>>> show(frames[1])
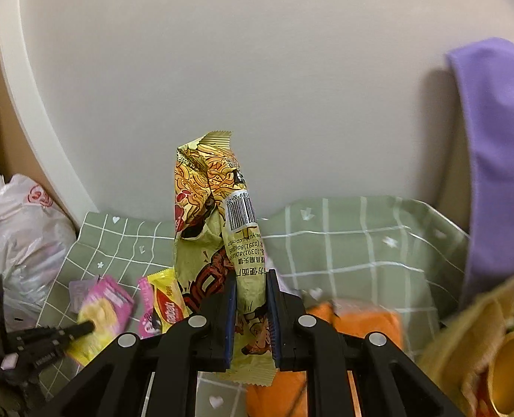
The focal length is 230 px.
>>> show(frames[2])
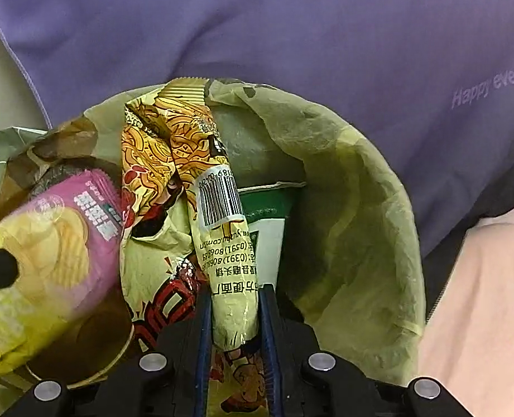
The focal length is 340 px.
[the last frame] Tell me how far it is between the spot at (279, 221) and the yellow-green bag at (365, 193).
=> The spot at (279, 221) and the yellow-green bag at (365, 193) sit about 0.054 m from each other.
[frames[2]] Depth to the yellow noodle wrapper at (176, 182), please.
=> The camera sees the yellow noodle wrapper at (176, 182) at a depth of 0.123 m.
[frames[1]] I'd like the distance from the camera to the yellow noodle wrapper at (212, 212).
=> The depth at the yellow noodle wrapper at (212, 212) is 0.127 m.
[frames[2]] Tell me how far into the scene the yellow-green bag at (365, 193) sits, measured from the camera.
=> The z-distance from the camera to the yellow-green bag at (365, 193) is 0.127 m.
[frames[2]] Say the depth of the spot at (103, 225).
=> Seen from the camera, the spot at (103, 225) lies at a depth of 0.150 m.
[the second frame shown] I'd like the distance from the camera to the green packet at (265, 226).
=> The green packet at (265, 226) appears at a camera distance of 0.169 m.
